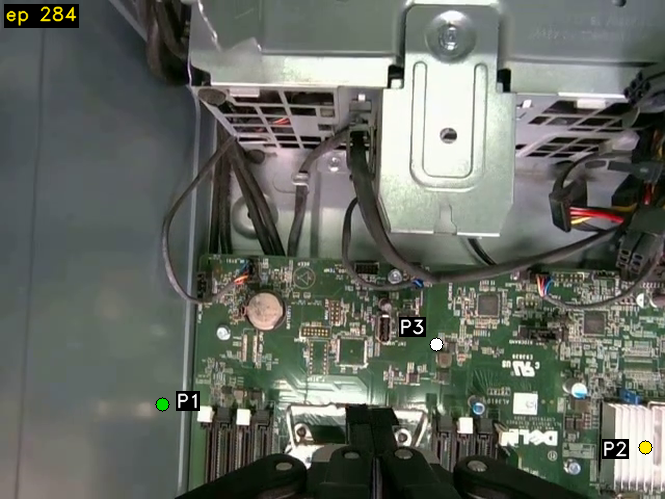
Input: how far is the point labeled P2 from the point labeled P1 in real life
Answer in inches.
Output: 9.8 inches.
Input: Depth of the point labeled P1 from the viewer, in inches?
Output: 7.9 inches.
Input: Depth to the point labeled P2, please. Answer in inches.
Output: 8.3 inches.
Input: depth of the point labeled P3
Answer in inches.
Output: 8.9 inches.
